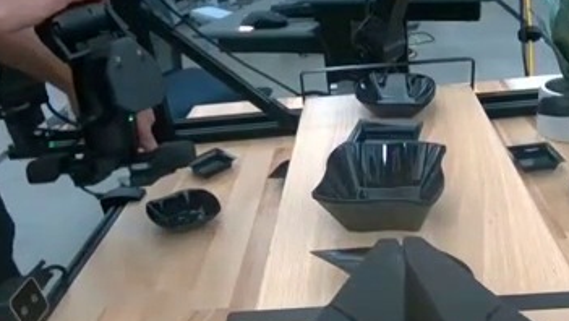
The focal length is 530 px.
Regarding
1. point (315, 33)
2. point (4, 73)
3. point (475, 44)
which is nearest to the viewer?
point (4, 73)

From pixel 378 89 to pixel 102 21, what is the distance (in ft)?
0.938

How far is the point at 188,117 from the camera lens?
3.330 feet

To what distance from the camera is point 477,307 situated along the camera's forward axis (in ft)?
0.231

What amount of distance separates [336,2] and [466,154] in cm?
81.7

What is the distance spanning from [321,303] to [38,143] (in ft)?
2.617

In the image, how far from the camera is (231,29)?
1.360 m

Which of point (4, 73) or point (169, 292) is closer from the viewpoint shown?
point (169, 292)

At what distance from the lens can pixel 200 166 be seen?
2.718ft

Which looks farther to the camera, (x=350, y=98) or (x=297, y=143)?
(x=350, y=98)

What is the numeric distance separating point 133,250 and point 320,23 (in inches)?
30.18

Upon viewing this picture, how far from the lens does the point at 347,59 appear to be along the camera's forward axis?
1.238m

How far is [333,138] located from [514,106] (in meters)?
0.481

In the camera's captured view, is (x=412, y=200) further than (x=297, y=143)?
No

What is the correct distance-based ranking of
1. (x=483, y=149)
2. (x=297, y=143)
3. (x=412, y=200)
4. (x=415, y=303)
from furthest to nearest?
(x=297, y=143), (x=483, y=149), (x=412, y=200), (x=415, y=303)

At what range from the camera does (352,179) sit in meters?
0.382

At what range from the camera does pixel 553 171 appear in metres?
0.674

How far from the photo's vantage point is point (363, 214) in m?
0.352

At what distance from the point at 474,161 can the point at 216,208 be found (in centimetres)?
36.0

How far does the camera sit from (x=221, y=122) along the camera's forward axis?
37.67 inches

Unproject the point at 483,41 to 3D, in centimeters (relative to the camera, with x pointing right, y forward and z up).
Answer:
(132.1, 335.0, 79.0)

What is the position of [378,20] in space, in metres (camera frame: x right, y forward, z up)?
(0.144, 0.788, 0.212)

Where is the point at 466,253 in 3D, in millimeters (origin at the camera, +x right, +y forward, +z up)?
(121, 336, -62)
